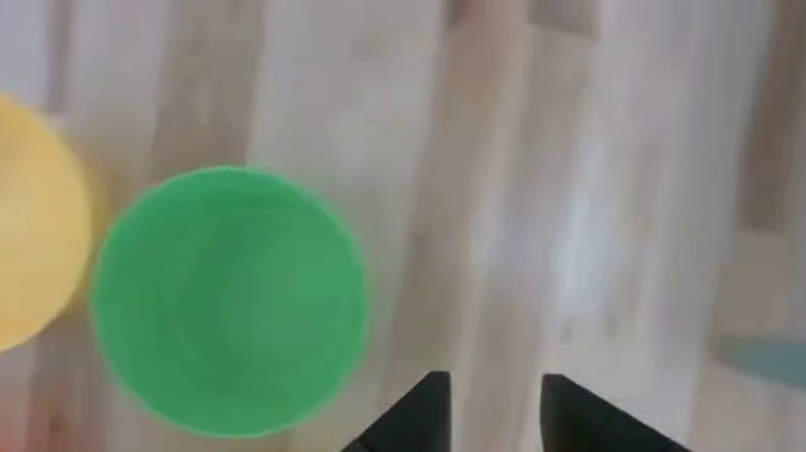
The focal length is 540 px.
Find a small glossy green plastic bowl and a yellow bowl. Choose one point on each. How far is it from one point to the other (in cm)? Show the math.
Small glossy green plastic bowl: at (231, 312), depth ≈ 27.6 cm
Yellow bowl: at (2, 197), depth ≈ 26.3 cm
Difference in the image plane ≈ 12.3 cm
Depth difference = 27.6 − 26.3 = 1.3 cm
Straight-line distance = √(difference in the image plane² + depth difference²) = √(12.3² + 1.3²) = 12.4 cm
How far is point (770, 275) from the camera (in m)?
0.300
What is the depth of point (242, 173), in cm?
22.7
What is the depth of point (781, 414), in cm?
30.8
